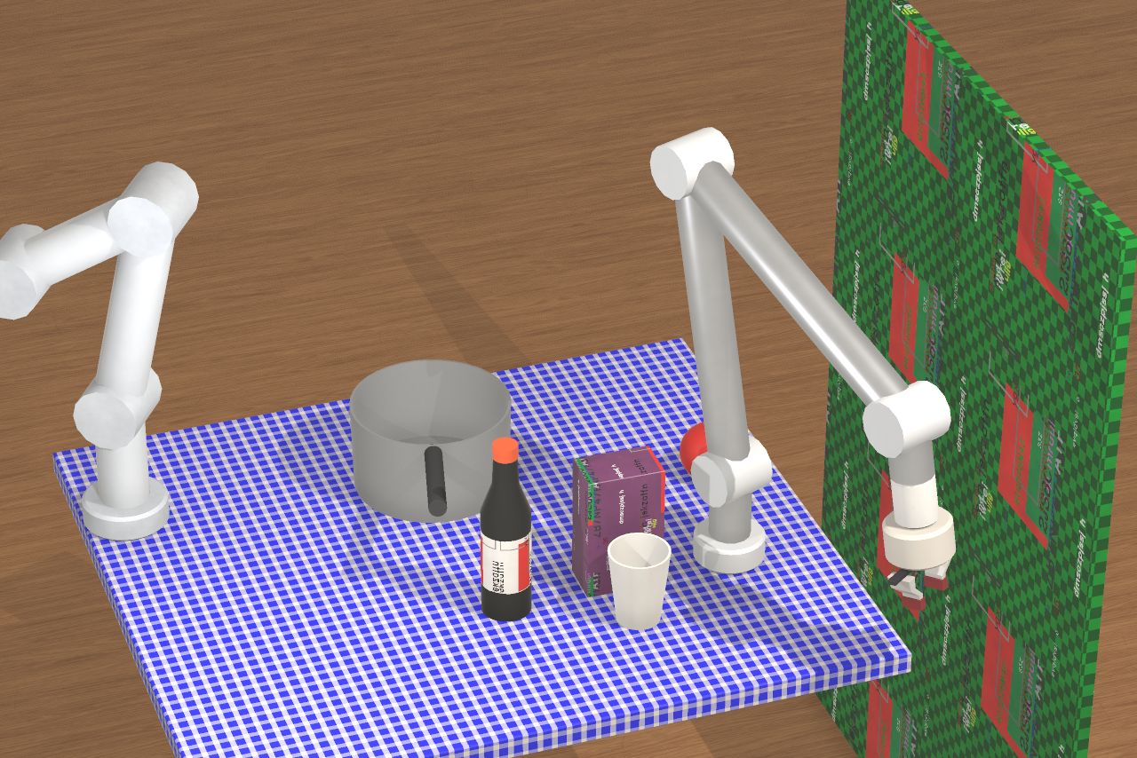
The distance from the camera to the pot at pixel [427, 438] comes out to four hundred sixty-five centimetres.
The distance from the camera to the bottle at pixel [505, 539] comes out to four hundred twenty-five centimetres.
The distance from the camera to the box at pixel [613, 509] comes out to four hundred thirty centimetres.
The distance from the camera to the cup at pixel [639, 578] comes out to four hundred twenty-five centimetres.
The distance from the camera to point [613, 489] comes out to four hundred twenty-nine centimetres.
The distance from the camera to point [155, 111] comes out to six hundred seventy-nine centimetres.
Measured from the camera, point [993, 413] is four hundred forty-eight centimetres away.
